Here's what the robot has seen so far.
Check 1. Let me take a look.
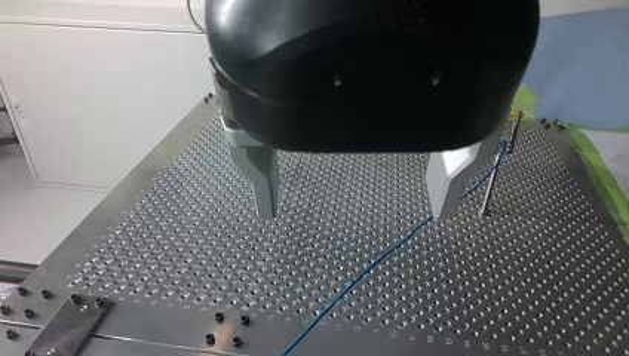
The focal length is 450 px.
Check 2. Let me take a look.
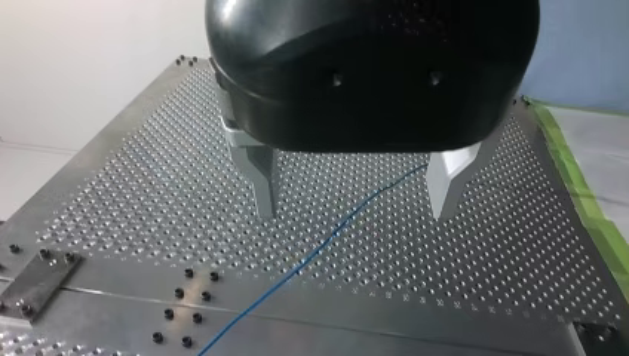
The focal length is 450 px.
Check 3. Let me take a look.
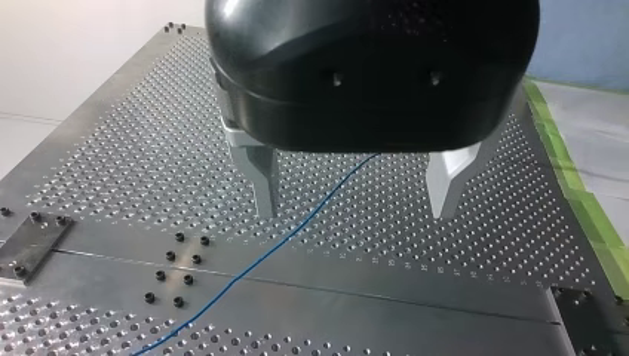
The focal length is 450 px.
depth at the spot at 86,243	20.4 inches
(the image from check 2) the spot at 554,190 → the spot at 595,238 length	4.5 inches
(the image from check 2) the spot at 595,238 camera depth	25.5 inches
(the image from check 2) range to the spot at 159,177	26.8 inches
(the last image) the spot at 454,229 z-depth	23.9 inches
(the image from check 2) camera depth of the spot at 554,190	29.1 inches
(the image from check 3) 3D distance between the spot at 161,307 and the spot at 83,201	8.1 inches
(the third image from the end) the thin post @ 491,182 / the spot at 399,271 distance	8.3 inches
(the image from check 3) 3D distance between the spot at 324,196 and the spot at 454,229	7.2 inches
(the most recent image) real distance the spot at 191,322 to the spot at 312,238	7.0 inches
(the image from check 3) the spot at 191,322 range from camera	17.9 inches
